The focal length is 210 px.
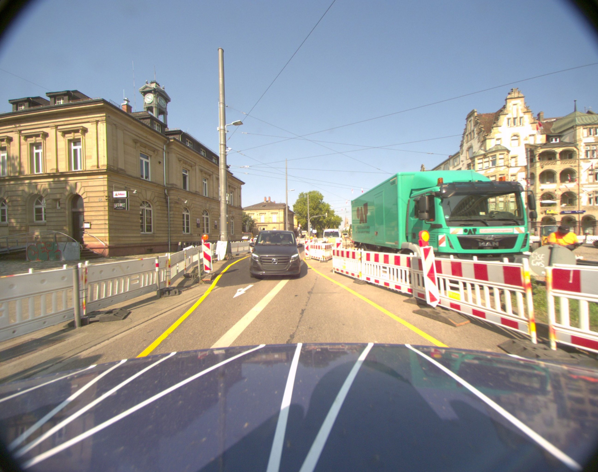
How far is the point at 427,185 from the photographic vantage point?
589 cm

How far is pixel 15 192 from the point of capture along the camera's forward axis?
15250 mm

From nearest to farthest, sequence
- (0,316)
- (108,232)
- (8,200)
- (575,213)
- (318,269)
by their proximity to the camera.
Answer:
(0,316), (318,269), (108,232), (8,200), (575,213)

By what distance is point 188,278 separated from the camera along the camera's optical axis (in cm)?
793

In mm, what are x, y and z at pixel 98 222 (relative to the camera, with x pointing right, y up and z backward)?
(-13592, 1088, -14146)

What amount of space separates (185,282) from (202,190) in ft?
60.6

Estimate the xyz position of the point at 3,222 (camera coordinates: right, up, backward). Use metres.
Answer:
(-22.63, 1.22, -15.99)

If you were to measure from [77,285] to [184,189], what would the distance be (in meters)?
22.0

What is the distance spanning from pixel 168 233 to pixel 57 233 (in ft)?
21.8

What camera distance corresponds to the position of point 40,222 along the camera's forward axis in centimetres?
1566

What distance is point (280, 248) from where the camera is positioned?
26.4ft

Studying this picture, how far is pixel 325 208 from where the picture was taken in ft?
233

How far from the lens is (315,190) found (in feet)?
247

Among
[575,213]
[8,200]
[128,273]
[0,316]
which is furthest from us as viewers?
[575,213]

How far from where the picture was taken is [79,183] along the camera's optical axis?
14346 millimetres

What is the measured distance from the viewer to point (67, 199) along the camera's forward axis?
1454 centimetres

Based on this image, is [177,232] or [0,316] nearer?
[0,316]

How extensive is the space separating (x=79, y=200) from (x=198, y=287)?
1589 centimetres

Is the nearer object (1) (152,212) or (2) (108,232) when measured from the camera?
(2) (108,232)

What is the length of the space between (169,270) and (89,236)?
43.5 ft

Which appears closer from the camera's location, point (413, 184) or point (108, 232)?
point (413, 184)

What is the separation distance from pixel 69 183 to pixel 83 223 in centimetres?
311

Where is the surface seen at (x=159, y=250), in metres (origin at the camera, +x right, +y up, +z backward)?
(-12.10, -1.06, -18.08)
